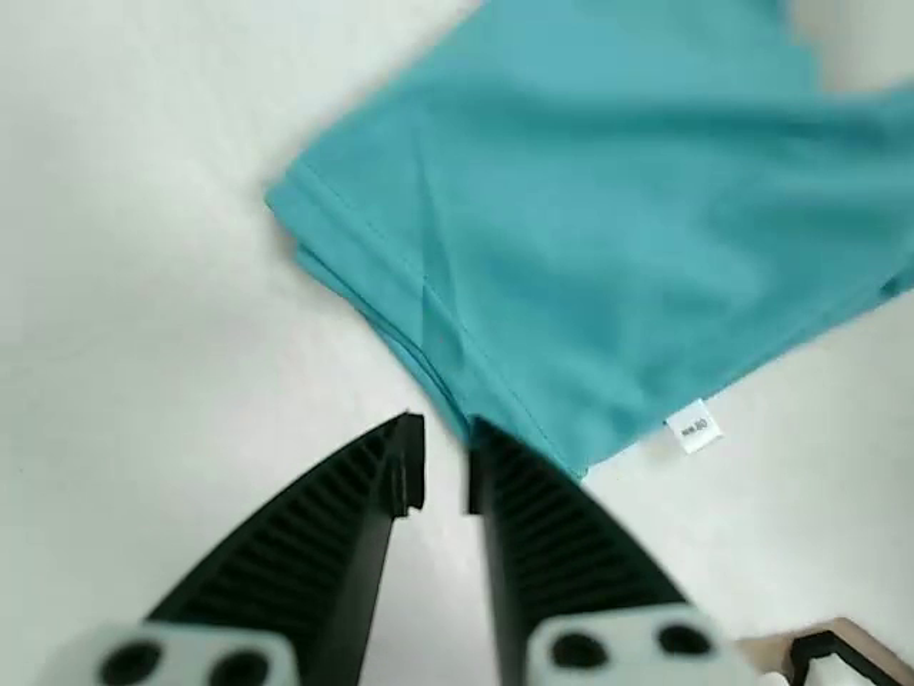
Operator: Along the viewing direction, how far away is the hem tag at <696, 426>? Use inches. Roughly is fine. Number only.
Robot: 9
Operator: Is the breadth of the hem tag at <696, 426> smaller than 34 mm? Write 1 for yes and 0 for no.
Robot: 1
